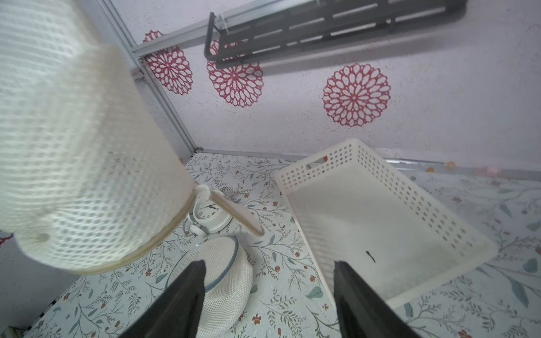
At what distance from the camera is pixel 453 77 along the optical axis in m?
0.41

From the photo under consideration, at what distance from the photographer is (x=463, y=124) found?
45.8cm

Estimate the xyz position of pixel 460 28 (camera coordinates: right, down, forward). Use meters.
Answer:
(0.370, -0.247, 0.362)

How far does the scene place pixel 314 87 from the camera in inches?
21.43

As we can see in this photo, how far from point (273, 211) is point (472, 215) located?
1.426ft

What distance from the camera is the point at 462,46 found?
0.38 metres

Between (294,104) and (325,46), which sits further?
(294,104)

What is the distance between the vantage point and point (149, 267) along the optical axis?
0.52 meters

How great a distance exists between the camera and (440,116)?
467mm

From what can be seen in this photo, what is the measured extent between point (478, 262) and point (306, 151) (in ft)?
1.57

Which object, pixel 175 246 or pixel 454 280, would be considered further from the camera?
pixel 175 246

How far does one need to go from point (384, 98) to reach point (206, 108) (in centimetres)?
61.3

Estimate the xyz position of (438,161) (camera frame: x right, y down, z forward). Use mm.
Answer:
(481, -10, 531)

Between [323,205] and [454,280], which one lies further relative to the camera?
[323,205]

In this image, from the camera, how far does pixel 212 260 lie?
17.21 inches

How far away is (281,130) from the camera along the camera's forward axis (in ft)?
2.24

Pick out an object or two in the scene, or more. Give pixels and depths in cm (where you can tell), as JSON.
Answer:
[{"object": "strap", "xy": [234, 213]}, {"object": "white alarm clock", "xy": [209, 213], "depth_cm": 54.6}, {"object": "bag", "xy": [73, 146]}, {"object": "white perforated basket", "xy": [439, 222], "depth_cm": 34.7}]

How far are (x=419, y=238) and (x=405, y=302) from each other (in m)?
0.14
